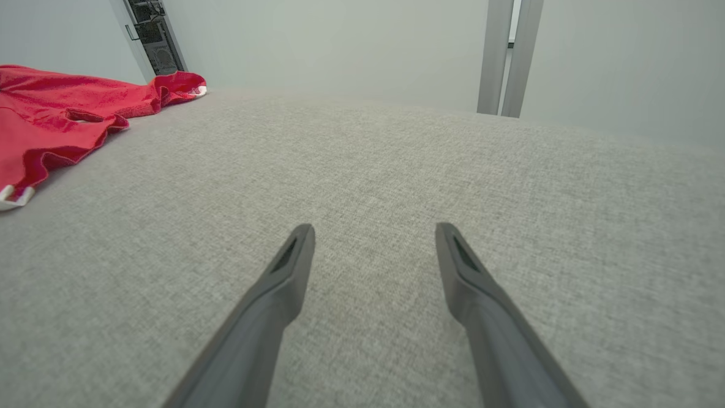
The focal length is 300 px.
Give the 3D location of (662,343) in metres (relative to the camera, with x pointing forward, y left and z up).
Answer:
(0.084, -0.088, -0.041)

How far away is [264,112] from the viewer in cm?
29.0

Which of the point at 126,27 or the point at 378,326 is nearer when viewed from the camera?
the point at 378,326

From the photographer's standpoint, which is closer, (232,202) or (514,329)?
(514,329)

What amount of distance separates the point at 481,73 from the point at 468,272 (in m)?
0.557

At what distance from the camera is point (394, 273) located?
115 mm

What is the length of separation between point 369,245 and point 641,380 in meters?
0.093

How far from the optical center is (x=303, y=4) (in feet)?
2.198

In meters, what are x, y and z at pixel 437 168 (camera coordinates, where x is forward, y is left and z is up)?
(0.175, -0.043, 0.020)

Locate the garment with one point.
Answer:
(45, 120)

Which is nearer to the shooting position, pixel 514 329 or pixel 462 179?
pixel 514 329

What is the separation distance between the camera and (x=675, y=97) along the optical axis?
409 millimetres

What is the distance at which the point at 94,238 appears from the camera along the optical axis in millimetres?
156

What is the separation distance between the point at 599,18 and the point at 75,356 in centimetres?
62.3

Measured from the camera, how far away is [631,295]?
0.098 metres

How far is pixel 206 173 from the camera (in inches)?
7.75

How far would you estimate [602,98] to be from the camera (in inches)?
18.16

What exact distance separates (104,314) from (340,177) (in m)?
0.123
